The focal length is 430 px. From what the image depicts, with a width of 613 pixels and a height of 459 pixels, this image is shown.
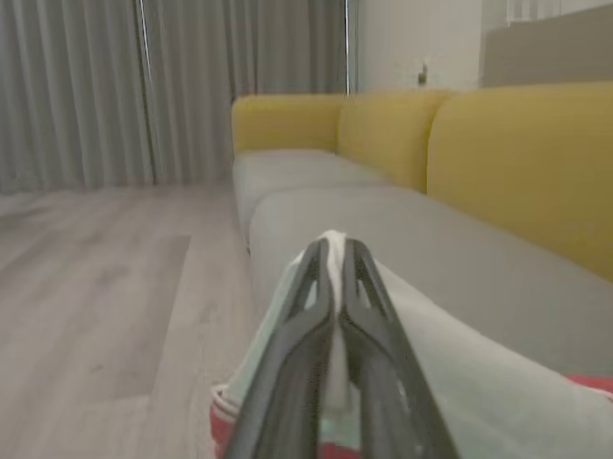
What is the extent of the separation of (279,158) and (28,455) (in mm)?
1530

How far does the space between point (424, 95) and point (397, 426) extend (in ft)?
5.299

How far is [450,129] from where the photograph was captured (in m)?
1.272

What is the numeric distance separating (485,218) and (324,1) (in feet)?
9.012

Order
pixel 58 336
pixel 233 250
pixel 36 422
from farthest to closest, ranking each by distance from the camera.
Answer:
pixel 233 250 > pixel 58 336 > pixel 36 422

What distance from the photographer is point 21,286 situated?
1.622 metres

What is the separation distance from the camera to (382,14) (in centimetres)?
253.0

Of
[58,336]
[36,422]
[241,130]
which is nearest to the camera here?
[36,422]

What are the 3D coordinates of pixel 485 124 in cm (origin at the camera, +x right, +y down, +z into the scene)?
(47.4, -27.8, 109.6)

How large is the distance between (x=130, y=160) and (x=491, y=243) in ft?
10.018

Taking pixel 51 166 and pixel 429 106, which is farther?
pixel 51 166

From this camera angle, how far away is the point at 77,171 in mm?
3280

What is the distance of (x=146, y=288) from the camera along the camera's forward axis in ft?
5.121

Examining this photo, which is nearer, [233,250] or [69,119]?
[233,250]

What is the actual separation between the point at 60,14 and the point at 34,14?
16.2 cm

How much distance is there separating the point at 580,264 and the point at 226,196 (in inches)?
93.82

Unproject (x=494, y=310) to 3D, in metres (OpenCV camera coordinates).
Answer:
(0.260, 0.112, 0.577)

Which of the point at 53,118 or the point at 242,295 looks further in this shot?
the point at 53,118

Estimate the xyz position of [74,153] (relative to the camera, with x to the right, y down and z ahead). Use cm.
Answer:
(-170.9, -56.4, 324.2)

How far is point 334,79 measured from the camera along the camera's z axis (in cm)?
339.5

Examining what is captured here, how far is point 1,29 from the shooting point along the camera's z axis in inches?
115.18

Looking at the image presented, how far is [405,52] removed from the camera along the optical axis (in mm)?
2264

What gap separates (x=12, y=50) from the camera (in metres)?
2.979
